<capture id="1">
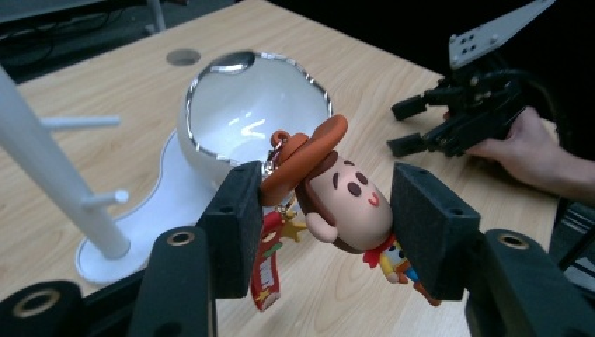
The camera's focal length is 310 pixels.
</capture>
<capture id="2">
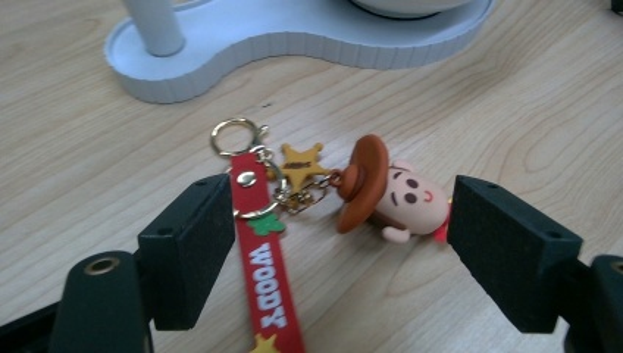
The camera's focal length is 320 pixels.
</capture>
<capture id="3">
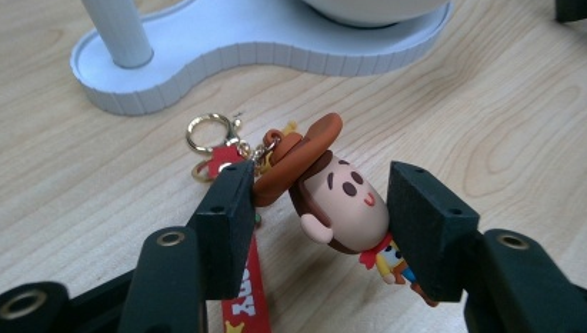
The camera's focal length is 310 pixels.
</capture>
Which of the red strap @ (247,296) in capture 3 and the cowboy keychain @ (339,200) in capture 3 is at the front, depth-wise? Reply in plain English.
Going with the cowboy keychain.
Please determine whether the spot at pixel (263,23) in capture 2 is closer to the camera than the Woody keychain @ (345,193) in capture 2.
no
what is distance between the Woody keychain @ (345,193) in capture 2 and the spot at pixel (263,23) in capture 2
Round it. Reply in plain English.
It comes to 11 cm.
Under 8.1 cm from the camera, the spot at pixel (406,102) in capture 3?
no
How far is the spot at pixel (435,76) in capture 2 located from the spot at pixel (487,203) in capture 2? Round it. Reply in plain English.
Just about 13 cm.
